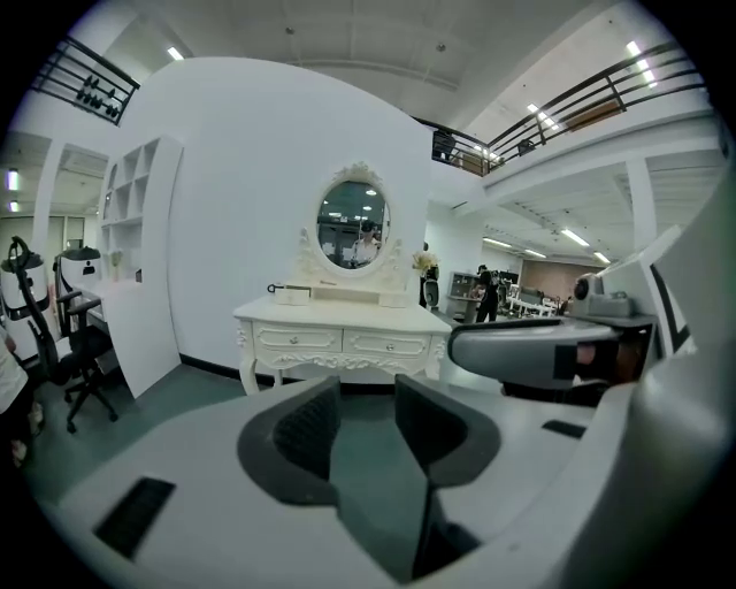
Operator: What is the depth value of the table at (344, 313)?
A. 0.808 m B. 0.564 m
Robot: A
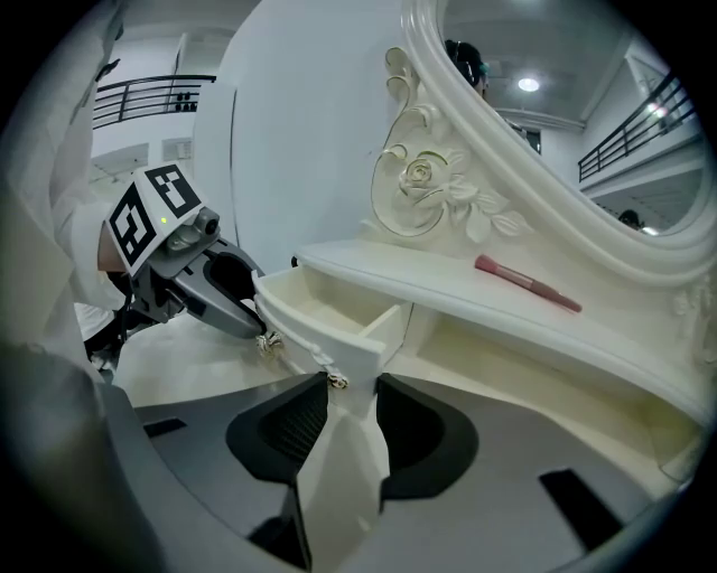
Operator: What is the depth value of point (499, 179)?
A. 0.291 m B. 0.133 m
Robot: B
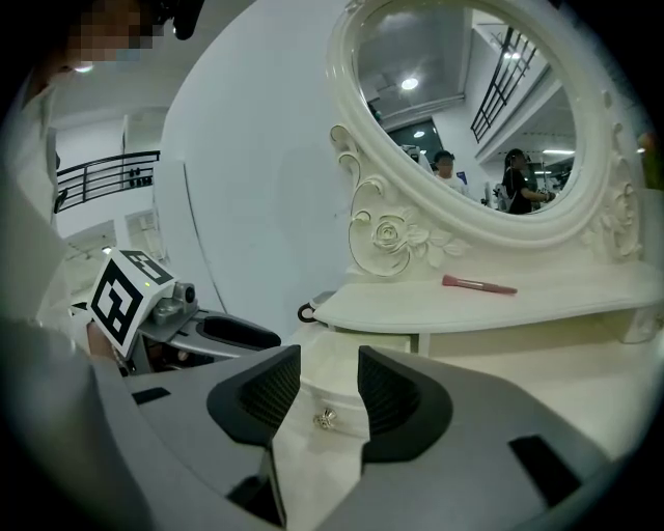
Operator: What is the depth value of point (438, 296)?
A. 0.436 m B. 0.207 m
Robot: B
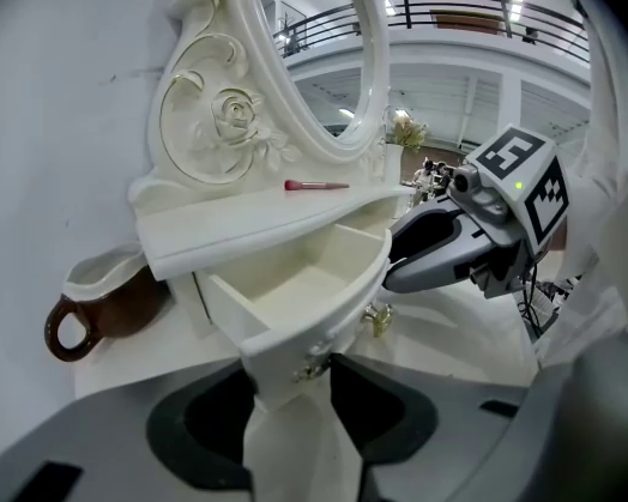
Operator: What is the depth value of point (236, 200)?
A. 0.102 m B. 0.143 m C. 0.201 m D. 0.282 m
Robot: C
